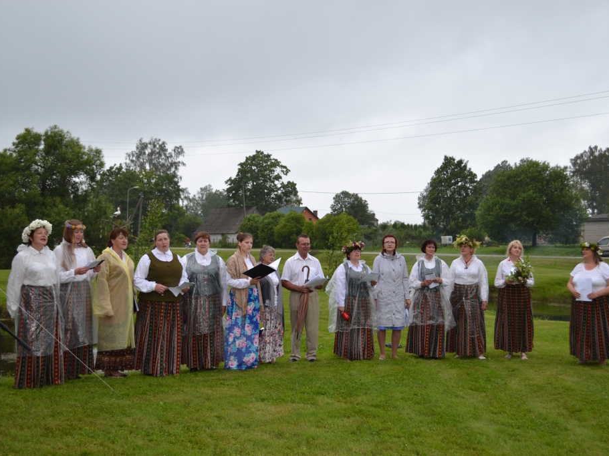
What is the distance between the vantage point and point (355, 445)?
4884 millimetres

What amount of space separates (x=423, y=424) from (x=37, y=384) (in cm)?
446

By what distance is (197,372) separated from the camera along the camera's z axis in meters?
7.39

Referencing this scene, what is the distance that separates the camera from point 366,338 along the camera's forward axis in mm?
8393

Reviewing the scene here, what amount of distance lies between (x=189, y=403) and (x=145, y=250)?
12.8m

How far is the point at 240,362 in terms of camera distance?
300 inches

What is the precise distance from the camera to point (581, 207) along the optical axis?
44.2m

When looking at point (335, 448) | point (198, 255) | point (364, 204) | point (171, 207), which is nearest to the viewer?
point (335, 448)

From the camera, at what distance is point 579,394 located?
663 centimetres

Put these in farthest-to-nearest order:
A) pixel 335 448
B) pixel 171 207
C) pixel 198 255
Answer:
pixel 171 207, pixel 198 255, pixel 335 448

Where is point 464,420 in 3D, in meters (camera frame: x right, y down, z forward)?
(1.67, 2.01, 5.68)

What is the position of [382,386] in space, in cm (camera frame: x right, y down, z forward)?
(96, 197, 677)

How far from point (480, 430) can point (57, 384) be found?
4850 millimetres

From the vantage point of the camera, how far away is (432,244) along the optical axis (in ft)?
28.1

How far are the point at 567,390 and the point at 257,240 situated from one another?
3659 centimetres

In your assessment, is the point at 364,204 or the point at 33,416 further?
the point at 364,204

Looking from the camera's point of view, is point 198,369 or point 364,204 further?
point 364,204

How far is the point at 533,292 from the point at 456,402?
15.7 metres

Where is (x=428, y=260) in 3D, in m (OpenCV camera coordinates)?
(1.95, 0.51, 8.58)

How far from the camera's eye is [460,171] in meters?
52.9

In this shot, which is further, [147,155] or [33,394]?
[147,155]

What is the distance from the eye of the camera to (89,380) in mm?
6784

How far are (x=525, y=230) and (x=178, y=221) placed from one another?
37935 mm
